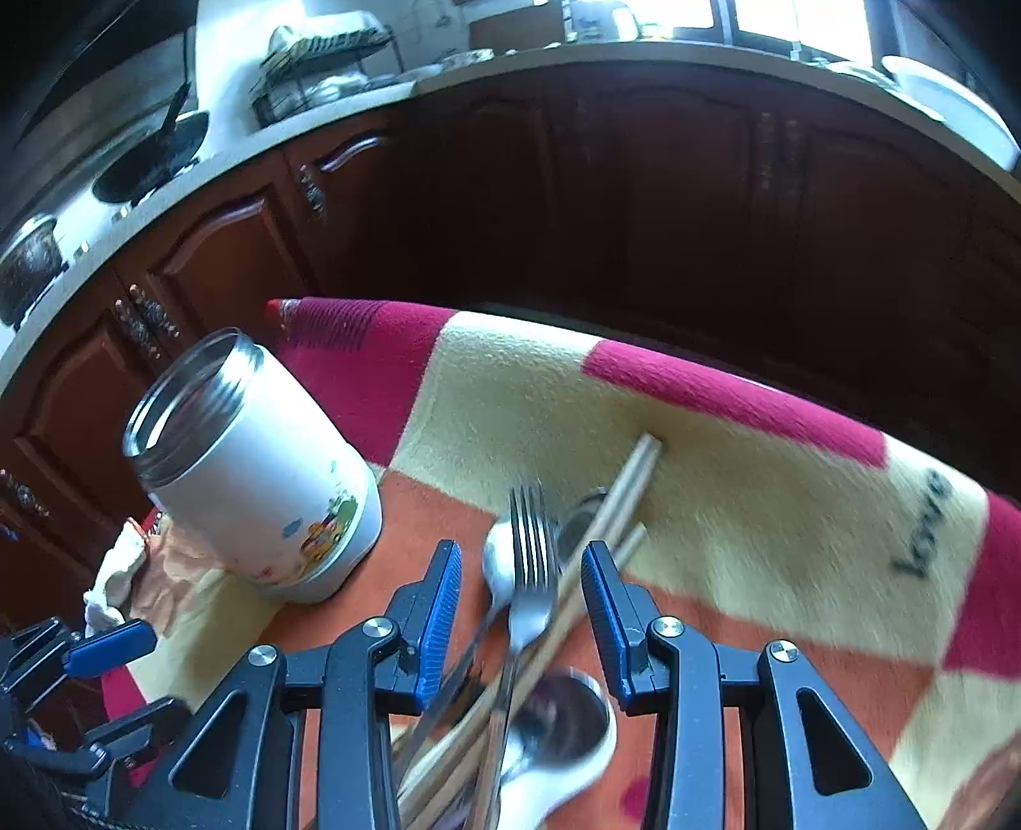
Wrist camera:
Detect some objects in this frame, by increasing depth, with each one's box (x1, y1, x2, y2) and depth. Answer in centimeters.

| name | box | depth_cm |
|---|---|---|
| white insulated food jar | [123, 329, 382, 603] | 12.2 |
| metal spoon | [433, 669, 616, 830] | 12.6 |
| wooden chopstick | [398, 434, 662, 830] | 12.6 |
| metal fork | [465, 482, 558, 830] | 15.2 |
| metal spoon | [392, 515, 515, 785] | 17.1 |
| metal spoon | [556, 488, 607, 571] | 18.2 |

